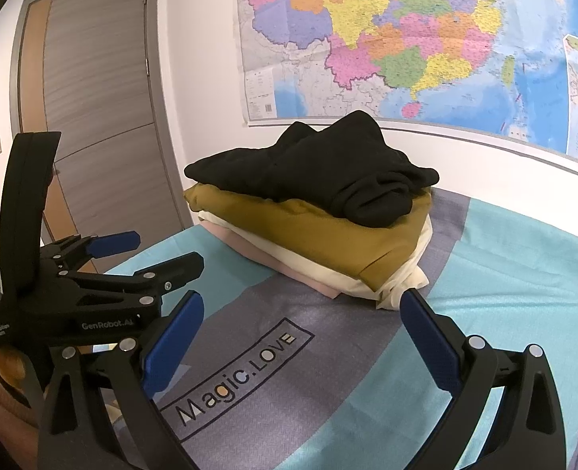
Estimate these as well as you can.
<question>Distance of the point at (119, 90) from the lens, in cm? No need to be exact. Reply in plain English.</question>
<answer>The range from the camera to the point at (119, 90) is 87 cm.</answer>
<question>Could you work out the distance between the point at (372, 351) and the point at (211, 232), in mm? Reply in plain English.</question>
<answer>Between the point at (372, 351) and the point at (211, 232), the distance is 304 mm.</answer>
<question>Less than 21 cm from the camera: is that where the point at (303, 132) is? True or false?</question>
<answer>False</answer>
